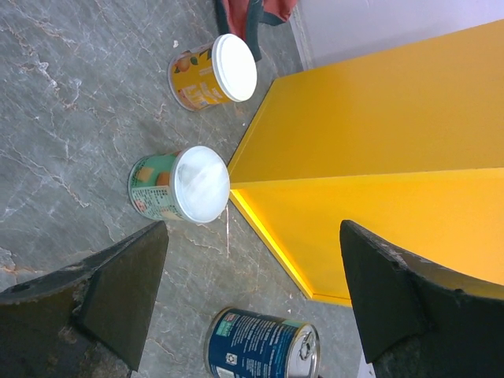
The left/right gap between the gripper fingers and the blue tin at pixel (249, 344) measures 0.6 centimeters left.
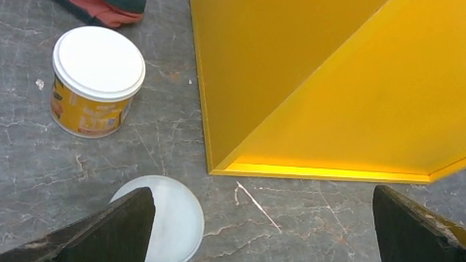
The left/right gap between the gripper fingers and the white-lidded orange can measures 12.2 centimeters left.
